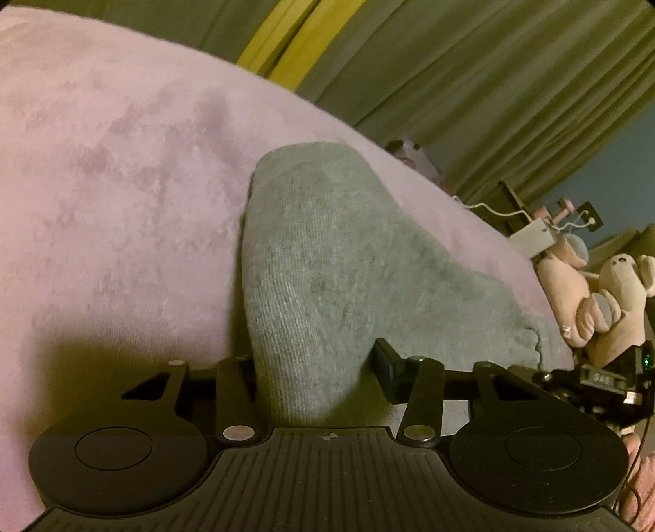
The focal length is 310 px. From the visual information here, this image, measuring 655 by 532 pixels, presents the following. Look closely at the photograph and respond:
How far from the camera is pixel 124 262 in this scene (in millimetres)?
129

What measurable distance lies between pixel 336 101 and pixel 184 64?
920mm

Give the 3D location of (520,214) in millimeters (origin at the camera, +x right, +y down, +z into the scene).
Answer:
(932, -287, 1273)

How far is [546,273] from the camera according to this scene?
2.092 ft

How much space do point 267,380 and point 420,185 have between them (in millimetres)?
416

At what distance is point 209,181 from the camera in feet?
0.613

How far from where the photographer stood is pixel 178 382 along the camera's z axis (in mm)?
79

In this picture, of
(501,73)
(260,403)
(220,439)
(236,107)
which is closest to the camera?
(220,439)

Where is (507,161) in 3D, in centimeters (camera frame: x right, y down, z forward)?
(91.8, -57.9, 131.8)

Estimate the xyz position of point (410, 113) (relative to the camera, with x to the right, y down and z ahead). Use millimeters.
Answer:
(339, -659, 1122)

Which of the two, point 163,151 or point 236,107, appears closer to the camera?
point 163,151

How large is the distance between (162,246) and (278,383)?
98 mm

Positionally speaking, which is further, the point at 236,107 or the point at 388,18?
the point at 388,18

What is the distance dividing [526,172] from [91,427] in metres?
1.896

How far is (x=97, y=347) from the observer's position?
0.104m

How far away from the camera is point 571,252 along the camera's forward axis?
61.6 centimetres

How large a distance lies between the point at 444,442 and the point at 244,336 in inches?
4.53

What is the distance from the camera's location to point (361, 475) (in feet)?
0.164

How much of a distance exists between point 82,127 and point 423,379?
0.245 m

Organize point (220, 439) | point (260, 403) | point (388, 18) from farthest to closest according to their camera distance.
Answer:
point (388, 18) > point (260, 403) > point (220, 439)

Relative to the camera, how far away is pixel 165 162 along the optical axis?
173mm

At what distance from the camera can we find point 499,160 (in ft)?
4.346

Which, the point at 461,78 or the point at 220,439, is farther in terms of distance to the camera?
the point at 461,78
